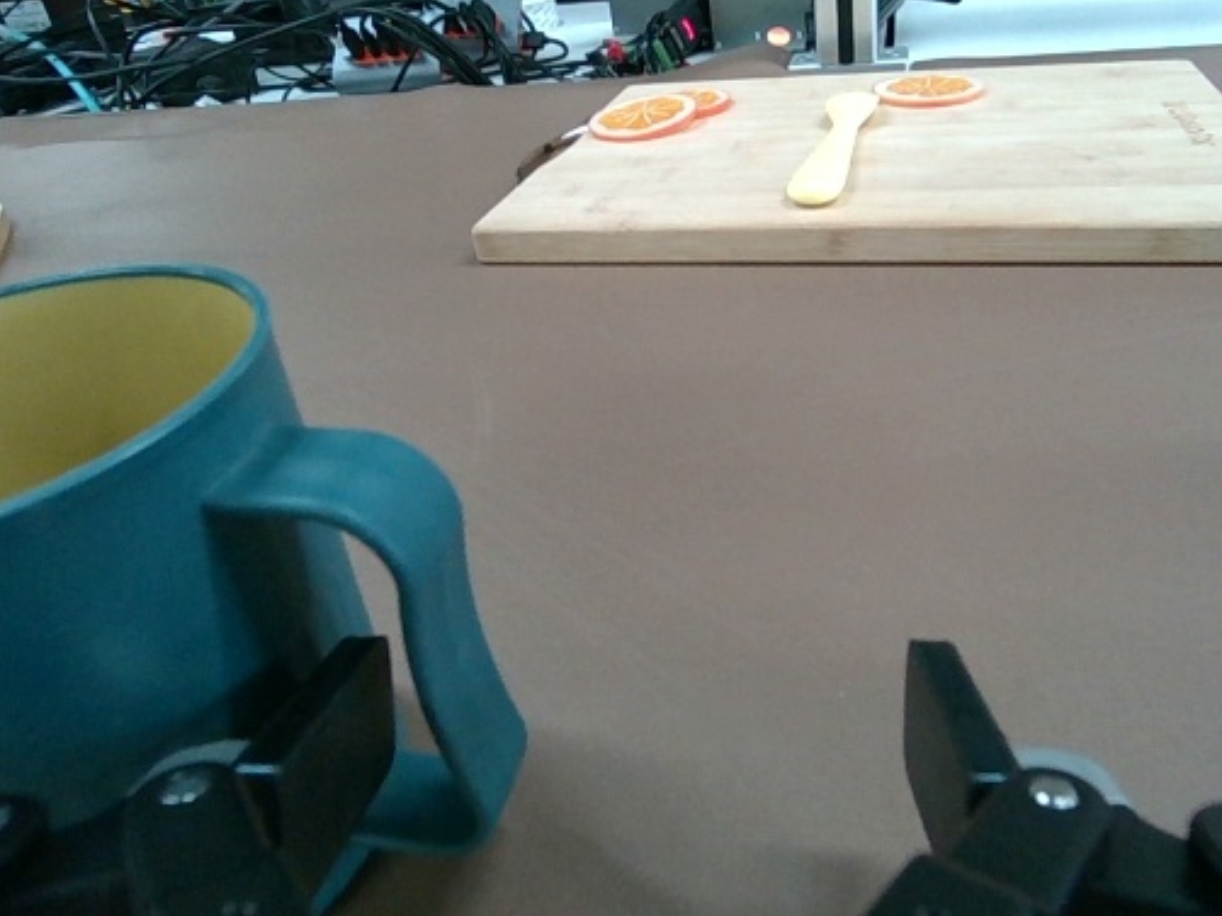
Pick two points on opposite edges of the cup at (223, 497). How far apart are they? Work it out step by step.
Physical size ≈ 7.4 cm
Edges: (223, 273), (223, 739)
Size in the image = 739 - 273 = 466 px
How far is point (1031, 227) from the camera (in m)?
0.35
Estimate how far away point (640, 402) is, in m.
0.30
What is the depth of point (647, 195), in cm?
41.4
